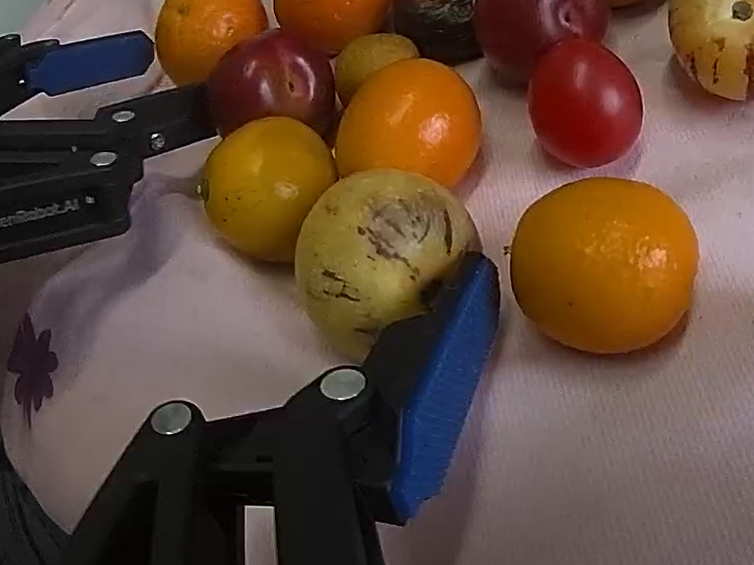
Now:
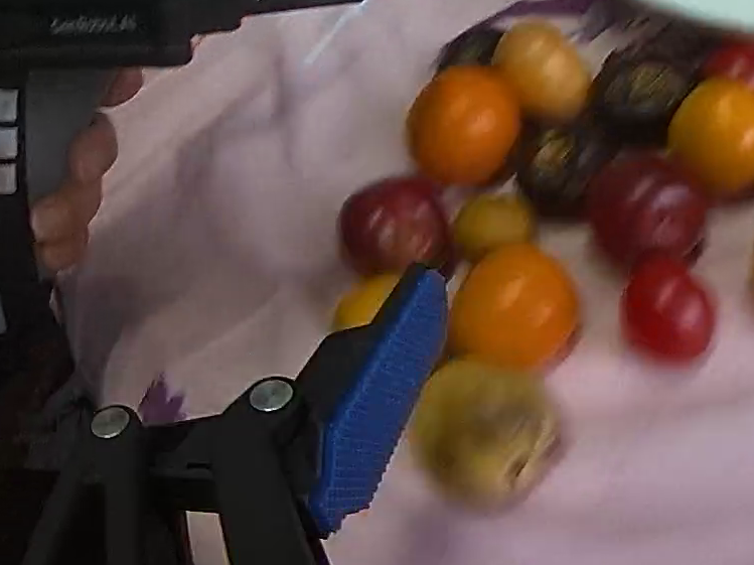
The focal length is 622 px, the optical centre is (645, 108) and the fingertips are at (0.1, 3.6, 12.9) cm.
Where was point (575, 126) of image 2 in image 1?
out of view
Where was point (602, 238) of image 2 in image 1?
[499, 56]
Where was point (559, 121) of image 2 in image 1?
out of view
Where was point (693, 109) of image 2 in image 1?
out of view
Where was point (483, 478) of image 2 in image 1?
[389, 299]
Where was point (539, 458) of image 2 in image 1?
[455, 273]
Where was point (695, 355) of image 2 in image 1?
[625, 138]
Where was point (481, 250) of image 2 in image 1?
[365, 78]
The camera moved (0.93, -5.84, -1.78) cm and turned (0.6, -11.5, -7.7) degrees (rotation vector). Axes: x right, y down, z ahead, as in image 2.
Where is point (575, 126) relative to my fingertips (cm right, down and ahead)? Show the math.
In image 1: out of view, so can't triangulate
Estimated depth ≈ 22.4 cm
Right of the camera = (x - centre x) · depth / focal length = (575 - 645) · 22.4 / 622 = -2.5 cm
Down from the camera = (y - centre y) · depth / focal length = (126 - 108) · 22.4 / 622 = 0.6 cm
Offset = (right, down, depth) - fingertips = (-2.5, 0.6, 22.4) - (0.1, 3.6, 12.9) = (-2.6, -3.0, 9.5) cm
Between the fingers? no
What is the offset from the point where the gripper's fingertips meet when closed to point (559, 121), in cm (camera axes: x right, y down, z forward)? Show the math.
In image 1: out of view, so can't triangulate
Estimated depth ≈ 22.8 cm
Right of the camera = (x - centre x) · depth / focal length = (559 - 645) · 22.8 / 622 = -3.2 cm
Down from the camera = (y - centre y) · depth / focal length = (121 - 108) · 22.8 / 622 = 0.5 cm
Offset = (right, down, depth) - fingertips = (-3.2, 0.5, 22.8) - (0.1, 3.6, 12.9) = (-3.3, -3.1, 9.9) cm
Between the fingers? no
